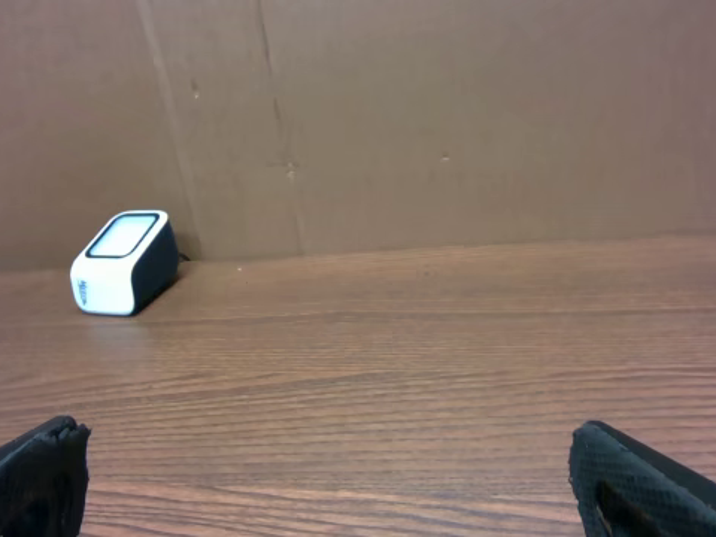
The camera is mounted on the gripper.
What is the depth value of point [339, 470]? Measure in centimetres. Just the number.
Answer: 31.9
How far off is point [79, 176] from whoever took this picture? Measure in centimetres. Just the number.
Answer: 65.7
For this image, determine the depth of point [42, 349]. Measure in centimetres. Just the number.
Answer: 50.4
the camera and point [97, 361] less than 20 centimetres apart?
Answer: no
